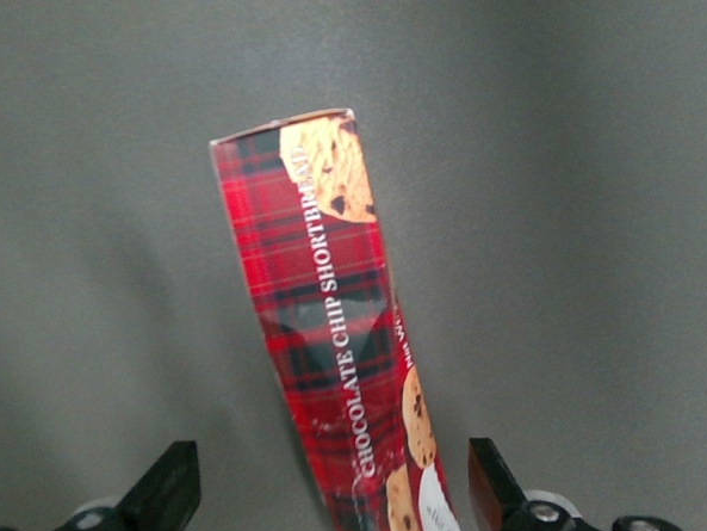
(1) How distant is the tartan red cookie box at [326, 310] from the gripper fingertips?
a) 4.9 centimetres
b) 17.8 centimetres
c) 11.6 centimetres
d) 7.5 centimetres
Solution: a
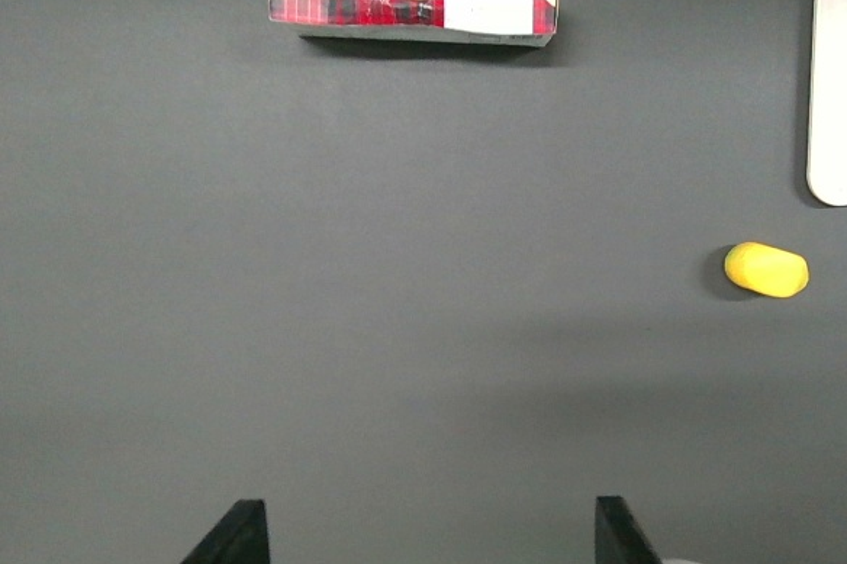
(2) How distant is the red cookie box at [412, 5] from the gripper fingertips?
a) 42.0 centimetres
b) 24.3 centimetres
Solution: a
